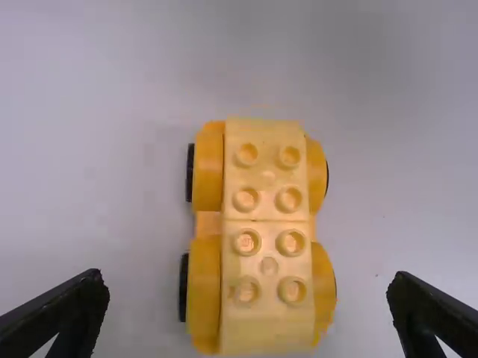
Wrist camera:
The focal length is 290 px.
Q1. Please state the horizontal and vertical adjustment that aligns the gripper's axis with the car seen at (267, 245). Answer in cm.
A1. I'd say 0.7cm right and 0.9cm up.

